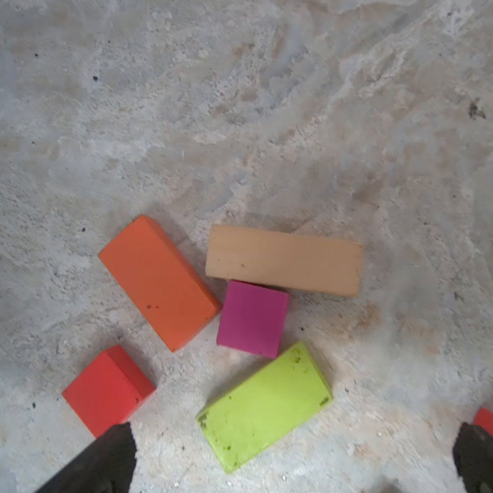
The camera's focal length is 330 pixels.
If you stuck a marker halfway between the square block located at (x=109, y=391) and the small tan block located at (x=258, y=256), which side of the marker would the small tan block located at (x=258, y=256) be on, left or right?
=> Right
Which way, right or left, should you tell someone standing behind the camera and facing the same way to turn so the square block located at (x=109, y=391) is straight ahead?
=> Left
